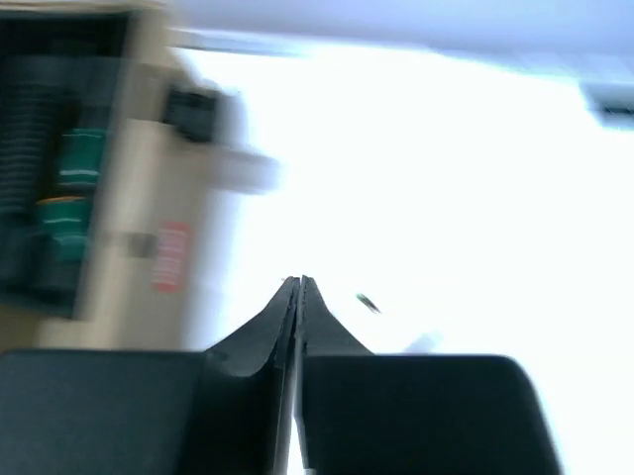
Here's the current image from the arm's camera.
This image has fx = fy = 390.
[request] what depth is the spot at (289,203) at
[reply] 465 mm.
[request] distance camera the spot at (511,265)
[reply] 411 mm.
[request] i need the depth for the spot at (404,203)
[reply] 440 mm.
